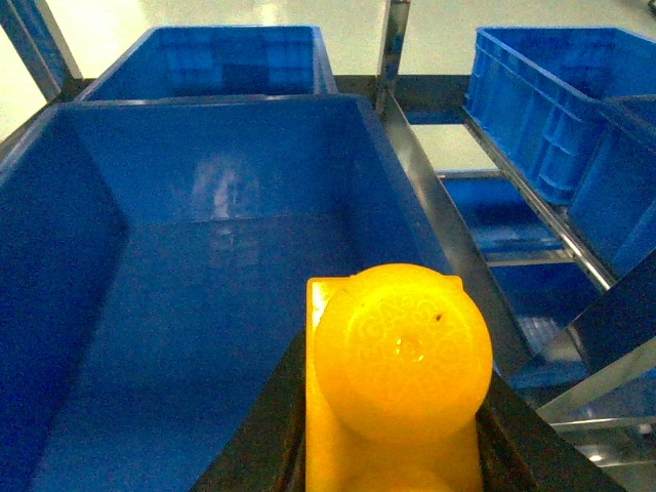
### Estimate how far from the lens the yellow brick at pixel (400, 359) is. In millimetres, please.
62 mm

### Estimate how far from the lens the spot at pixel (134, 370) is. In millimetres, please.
407 mm

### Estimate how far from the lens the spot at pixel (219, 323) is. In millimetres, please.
450 mm

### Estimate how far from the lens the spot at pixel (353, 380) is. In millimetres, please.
62 mm

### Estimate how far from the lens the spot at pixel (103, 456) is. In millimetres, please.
347 mm

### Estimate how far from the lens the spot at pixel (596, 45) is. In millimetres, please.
875 mm

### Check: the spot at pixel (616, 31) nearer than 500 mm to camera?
No

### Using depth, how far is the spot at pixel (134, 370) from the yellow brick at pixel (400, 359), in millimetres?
412 mm

